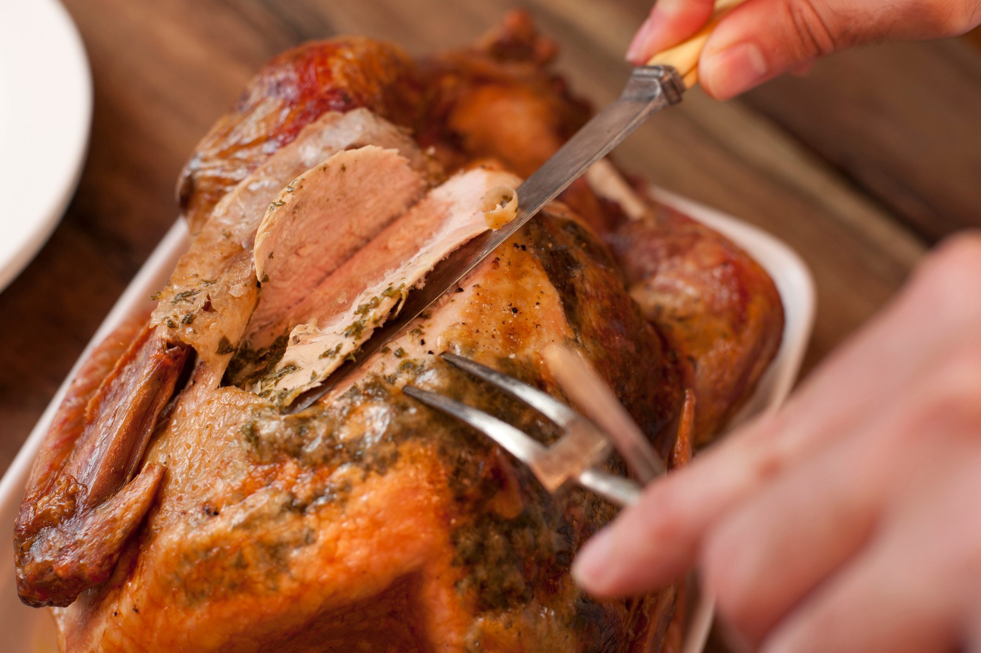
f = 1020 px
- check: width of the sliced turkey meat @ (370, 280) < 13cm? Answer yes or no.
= yes
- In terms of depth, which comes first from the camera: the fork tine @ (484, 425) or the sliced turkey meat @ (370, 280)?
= fork tine
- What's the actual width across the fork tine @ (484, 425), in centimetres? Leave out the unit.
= 0.6
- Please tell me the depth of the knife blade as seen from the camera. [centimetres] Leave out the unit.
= 38.7
